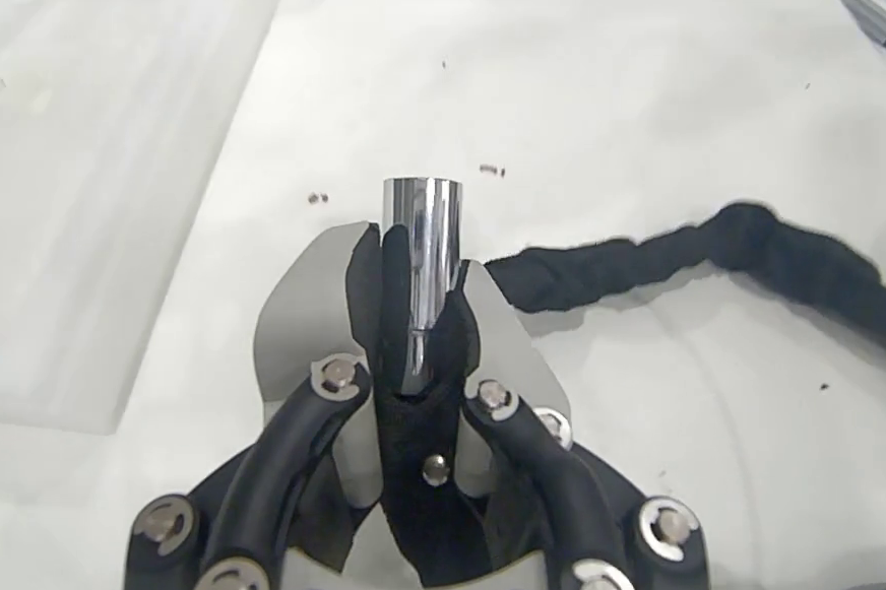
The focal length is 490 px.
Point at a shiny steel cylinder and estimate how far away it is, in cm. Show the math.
Position in the image: (421, 208)
Edge pixels: (417, 394), (422, 178)
Size in the image = √((422 - 417)² + (394 - 178)²) = 216 px
Actual size ≈ 5.0 cm
Depth = focal length · actual size / size in the image = 490 · 5.0 / 216 = 11.3 cm
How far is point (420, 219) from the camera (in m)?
0.115
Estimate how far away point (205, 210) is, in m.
0.227
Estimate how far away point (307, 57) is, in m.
0.275
